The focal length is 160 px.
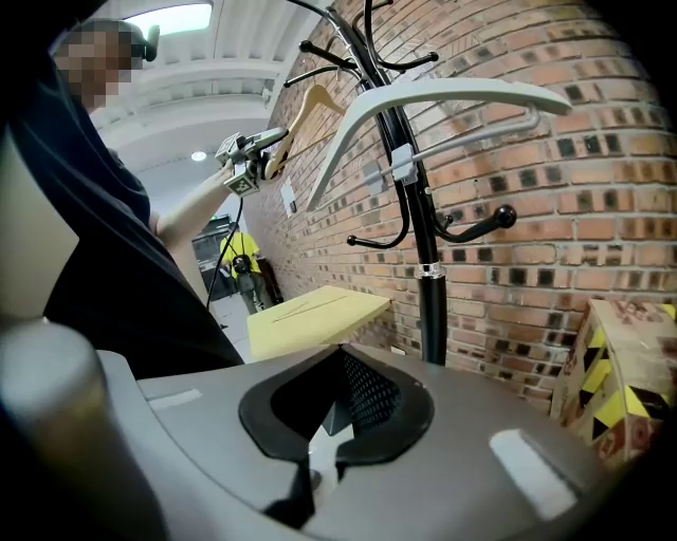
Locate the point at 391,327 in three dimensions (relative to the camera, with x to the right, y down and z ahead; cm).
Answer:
(26.0, 30.2, 76.8)

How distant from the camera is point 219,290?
464.9 centimetres

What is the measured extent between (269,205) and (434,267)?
7.232ft

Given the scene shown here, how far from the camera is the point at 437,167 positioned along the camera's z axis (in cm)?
38.3

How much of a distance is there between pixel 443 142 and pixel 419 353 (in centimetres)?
83.2

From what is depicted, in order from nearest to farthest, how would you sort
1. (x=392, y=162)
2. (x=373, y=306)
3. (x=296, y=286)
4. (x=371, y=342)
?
(x=392, y=162), (x=373, y=306), (x=371, y=342), (x=296, y=286)

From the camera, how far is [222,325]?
2.56m

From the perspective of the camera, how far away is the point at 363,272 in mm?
821

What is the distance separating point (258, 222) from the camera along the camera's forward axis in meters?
3.00

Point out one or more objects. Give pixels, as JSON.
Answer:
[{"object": "white hanger", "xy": [445, 90]}, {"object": "yellow vest", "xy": [250, 242]}]

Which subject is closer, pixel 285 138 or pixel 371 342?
pixel 285 138

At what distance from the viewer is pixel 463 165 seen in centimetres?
32.3

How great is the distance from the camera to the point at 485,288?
0.38 metres

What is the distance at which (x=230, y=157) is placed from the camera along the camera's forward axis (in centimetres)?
27.7

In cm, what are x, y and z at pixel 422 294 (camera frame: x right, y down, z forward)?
(14.0, 4.5, 25.5)

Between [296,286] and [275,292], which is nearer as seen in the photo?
[296,286]

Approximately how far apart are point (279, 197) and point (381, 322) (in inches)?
59.91

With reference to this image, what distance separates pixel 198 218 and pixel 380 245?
17.50 inches
